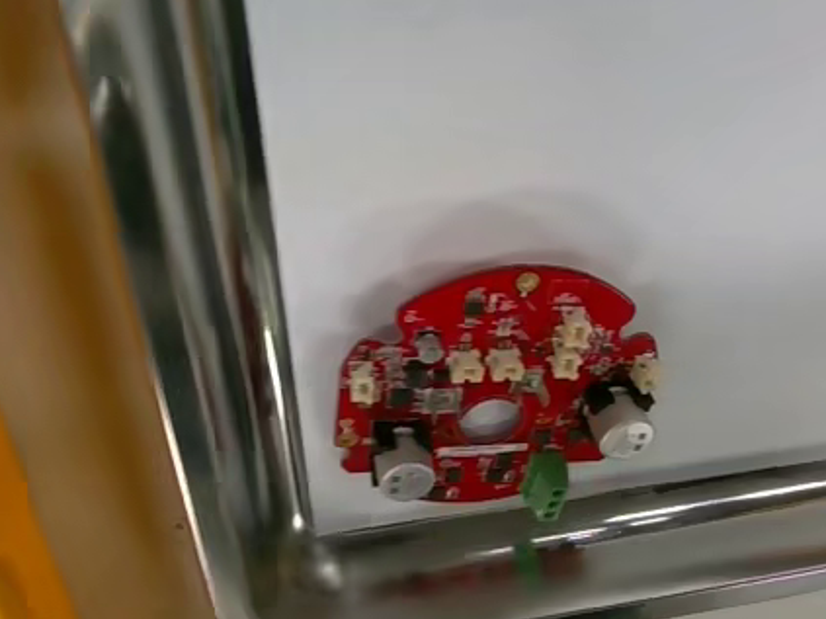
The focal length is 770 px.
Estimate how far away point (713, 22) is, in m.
0.184
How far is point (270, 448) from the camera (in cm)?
22.2
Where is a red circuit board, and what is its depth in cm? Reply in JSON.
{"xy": [516, 329], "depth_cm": 20.3}
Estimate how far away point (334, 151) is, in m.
0.188
